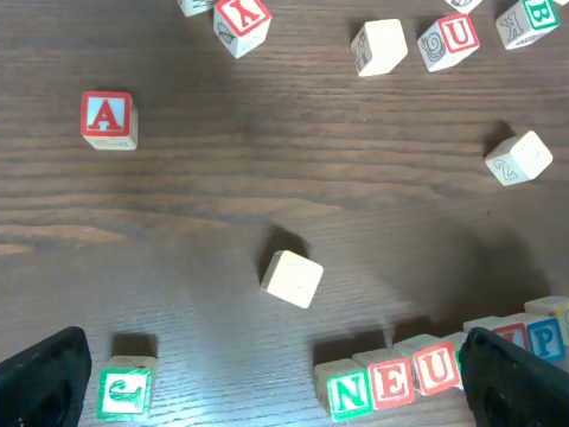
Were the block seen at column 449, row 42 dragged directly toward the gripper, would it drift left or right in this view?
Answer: Left.
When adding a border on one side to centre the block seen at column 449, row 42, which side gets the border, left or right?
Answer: Right.
